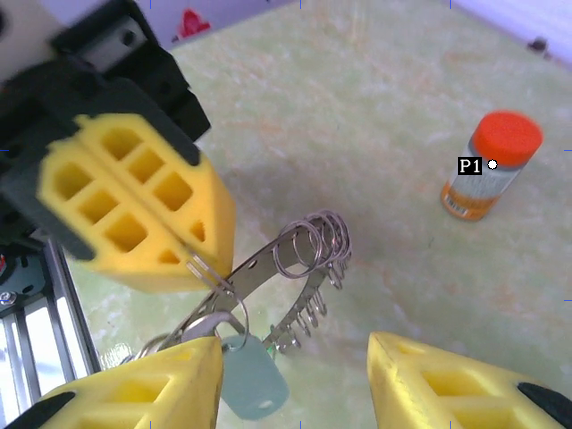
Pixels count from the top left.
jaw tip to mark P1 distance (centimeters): 29
